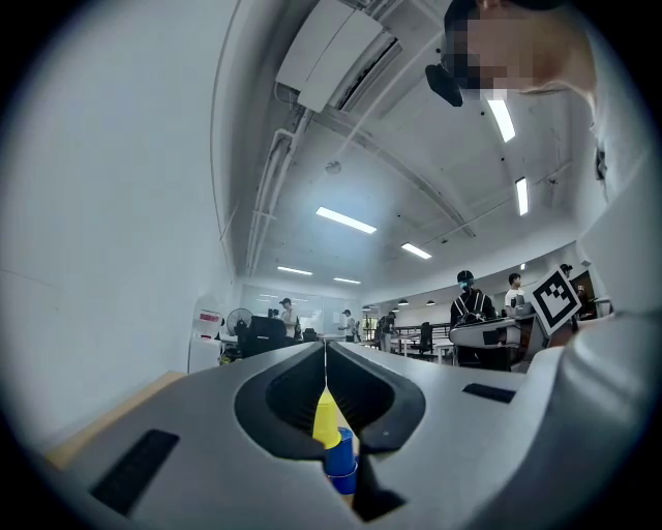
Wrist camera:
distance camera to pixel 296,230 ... 171.7 in.
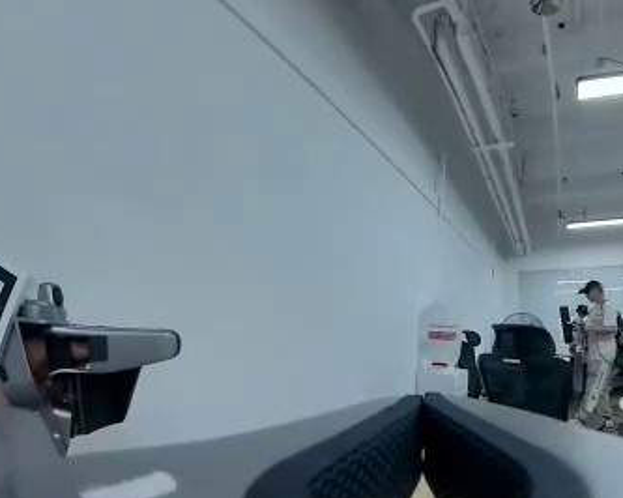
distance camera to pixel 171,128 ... 33.2 in.
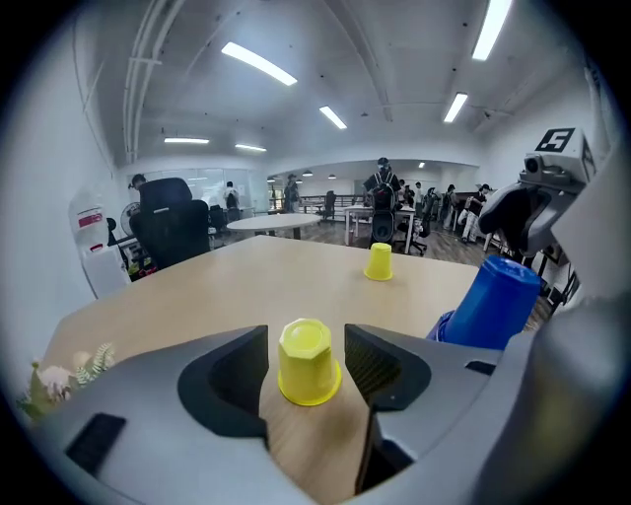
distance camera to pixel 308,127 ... 168.4 in.
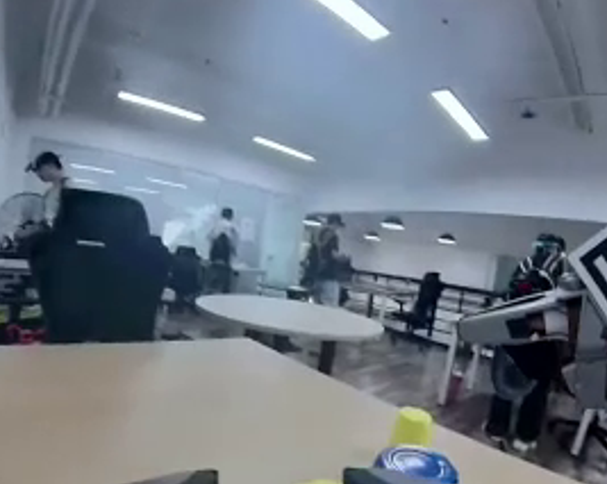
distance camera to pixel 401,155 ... 235.1 in.
